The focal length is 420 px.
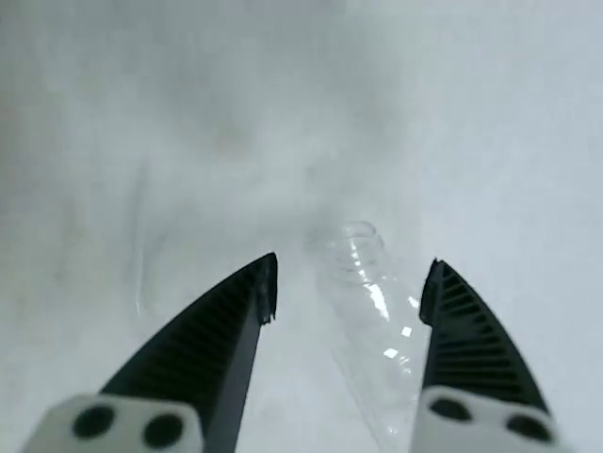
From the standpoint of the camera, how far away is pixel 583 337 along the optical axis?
17.8 cm

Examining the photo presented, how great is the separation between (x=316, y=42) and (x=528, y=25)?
0.219 ft

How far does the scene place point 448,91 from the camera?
14.1cm

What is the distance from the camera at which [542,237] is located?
0.16 meters

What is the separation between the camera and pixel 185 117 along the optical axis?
14.2 centimetres

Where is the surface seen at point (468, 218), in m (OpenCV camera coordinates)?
(0.058, -0.003, 0.156)

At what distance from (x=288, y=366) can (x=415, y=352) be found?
0.05 meters

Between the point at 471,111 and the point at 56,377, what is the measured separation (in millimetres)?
190

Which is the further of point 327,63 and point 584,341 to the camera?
point 584,341

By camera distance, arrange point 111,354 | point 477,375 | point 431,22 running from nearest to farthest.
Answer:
point 477,375 → point 431,22 → point 111,354

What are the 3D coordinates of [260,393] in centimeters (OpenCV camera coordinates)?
(-2.2, 7.1, 18.1)

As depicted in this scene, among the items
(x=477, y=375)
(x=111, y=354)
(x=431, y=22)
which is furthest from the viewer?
(x=111, y=354)

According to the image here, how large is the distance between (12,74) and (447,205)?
14.8 cm

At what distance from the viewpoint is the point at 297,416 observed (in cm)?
18.7

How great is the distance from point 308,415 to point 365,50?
15.0cm

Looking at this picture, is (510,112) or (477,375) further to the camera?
(510,112)

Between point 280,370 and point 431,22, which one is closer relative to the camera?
point 431,22

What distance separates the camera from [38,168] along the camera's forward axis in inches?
5.68

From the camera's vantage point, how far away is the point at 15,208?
5.77 inches

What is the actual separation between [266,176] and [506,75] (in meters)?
0.09

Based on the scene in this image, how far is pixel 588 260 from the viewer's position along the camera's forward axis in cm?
16.4

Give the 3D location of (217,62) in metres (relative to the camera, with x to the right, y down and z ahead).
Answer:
(-0.030, -0.052, 0.136)

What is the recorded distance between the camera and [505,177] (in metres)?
0.15
